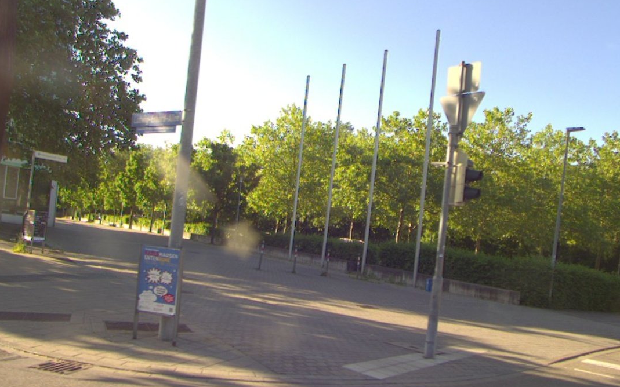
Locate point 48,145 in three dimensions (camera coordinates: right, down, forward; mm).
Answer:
(-14589, -2548, 32199)

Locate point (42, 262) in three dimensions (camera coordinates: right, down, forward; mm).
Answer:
(-7610, 1888, 16112)

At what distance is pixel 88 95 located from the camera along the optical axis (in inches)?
1084

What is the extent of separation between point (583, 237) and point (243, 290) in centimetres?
3856

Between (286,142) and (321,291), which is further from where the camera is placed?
(286,142)

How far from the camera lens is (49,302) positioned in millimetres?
9920

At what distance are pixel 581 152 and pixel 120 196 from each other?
151 feet

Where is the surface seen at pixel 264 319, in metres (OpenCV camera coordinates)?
(-0.87, 2.30, 10.68)

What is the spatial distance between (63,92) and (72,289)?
18.9 metres

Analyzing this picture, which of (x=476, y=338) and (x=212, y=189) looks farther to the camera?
(x=212, y=189)

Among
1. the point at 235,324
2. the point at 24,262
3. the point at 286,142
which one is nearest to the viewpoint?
the point at 235,324

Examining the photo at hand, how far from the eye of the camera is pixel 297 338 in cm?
909

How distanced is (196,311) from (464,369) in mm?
4997

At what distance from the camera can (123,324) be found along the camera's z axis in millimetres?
8563

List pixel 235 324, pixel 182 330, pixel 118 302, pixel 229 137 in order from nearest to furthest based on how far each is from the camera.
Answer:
1. pixel 182 330
2. pixel 235 324
3. pixel 118 302
4. pixel 229 137

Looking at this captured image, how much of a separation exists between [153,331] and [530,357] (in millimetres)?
6577

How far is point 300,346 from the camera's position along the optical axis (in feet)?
27.5

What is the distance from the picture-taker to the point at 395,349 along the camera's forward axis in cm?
933

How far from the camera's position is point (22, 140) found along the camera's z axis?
31.8 metres

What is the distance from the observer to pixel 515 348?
1105 cm

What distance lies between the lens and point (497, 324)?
14555 mm

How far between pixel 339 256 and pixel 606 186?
29587mm

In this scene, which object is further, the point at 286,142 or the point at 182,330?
the point at 286,142
